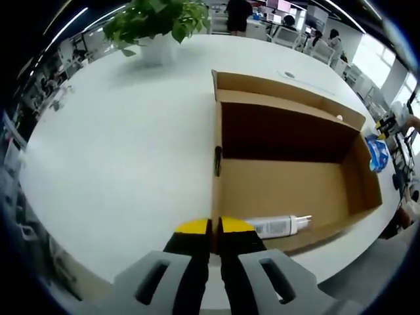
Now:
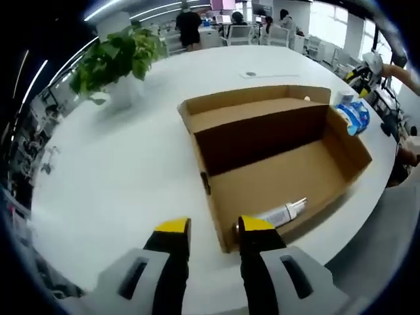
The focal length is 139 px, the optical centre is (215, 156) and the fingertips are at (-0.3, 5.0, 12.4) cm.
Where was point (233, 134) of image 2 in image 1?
[262, 119]
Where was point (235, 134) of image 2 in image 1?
[264, 120]
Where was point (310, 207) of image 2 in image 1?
[313, 227]
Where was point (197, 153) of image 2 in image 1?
[219, 123]
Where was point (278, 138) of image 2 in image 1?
[302, 145]
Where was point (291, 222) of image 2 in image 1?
[290, 237]
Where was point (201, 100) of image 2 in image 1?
[236, 77]
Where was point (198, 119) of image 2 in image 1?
[227, 92]
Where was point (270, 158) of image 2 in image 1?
[288, 162]
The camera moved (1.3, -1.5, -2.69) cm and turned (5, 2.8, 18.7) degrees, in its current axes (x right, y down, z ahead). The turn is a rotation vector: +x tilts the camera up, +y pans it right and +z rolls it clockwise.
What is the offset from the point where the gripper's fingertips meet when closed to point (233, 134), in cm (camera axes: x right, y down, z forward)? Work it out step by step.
Same point in image 1: (262, 119)
Lens distortion: too large to triangulate
Depth by eye ≈ 21.0 cm
Right of the camera = (x - centre x) · depth / focal length = (233 - 215) · 21.0 / 139 = 2.7 cm
Down from the camera = (y - centre y) · depth / focal length = (134 - 156) · 21.0 / 139 = -3.3 cm
From the fingertips = (right, down, depth) - fingertips = (2.7, -3.3, 21.0) - (-0.3, 5.0, 12.4) = (3.0, -8.3, 8.6) cm
If I closed now, would that point be between the fingertips? no
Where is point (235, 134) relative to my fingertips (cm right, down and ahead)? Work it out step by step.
Same point in image 1: (264, 120)
Lens distortion: too large to triangulate
Depth by eye ≈ 21.1 cm
Right of the camera = (x - centre x) · depth / focal length = (235 - 215) · 21.1 / 139 = 3.0 cm
Down from the camera = (y - centre y) · depth / focal length = (134 - 156) · 21.1 / 139 = -3.3 cm
From the fingertips = (right, down, depth) - fingertips = (3.0, -3.3, 21.1) - (-0.3, 5.0, 12.4) = (3.3, -8.3, 8.7) cm
If I closed now, would that point be between the fingertips? no
